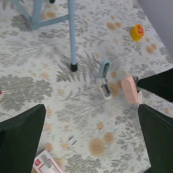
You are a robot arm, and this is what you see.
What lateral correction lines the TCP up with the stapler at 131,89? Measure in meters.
Right: 0.074 m.
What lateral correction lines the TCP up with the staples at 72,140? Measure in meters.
Left: 0.049 m.
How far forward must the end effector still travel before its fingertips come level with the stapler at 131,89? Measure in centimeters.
11.6 cm.
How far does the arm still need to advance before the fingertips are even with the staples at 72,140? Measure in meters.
0.059 m.
